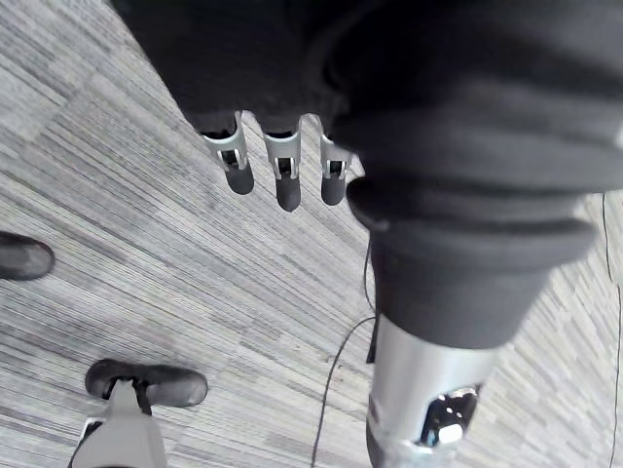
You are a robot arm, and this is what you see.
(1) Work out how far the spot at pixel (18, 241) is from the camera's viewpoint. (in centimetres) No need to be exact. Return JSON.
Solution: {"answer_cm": 43}
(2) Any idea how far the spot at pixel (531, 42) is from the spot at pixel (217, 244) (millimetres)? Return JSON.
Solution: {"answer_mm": 581}
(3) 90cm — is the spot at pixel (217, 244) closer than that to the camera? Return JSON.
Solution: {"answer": true}
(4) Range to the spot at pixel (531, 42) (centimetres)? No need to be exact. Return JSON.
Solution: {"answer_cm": 4}
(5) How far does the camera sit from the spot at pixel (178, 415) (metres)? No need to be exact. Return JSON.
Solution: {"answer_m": 0.57}
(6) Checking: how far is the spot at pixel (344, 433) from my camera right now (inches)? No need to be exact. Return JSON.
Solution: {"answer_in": 31}
